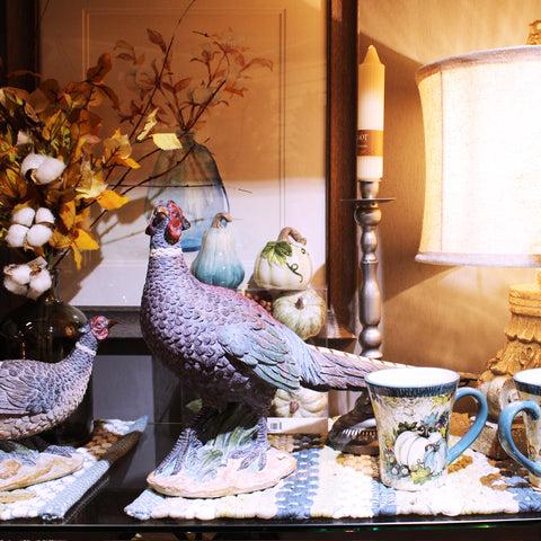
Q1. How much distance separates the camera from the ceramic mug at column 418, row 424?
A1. 0.998 m.

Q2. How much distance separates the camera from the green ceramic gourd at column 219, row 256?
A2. 1.173 m.

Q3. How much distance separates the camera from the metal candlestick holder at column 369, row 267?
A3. 1.158 m.

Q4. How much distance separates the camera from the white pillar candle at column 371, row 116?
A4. 1.139 m.

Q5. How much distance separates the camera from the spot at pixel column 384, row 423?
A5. 1.015 m.

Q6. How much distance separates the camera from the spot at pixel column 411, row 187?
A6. 1.287 m.

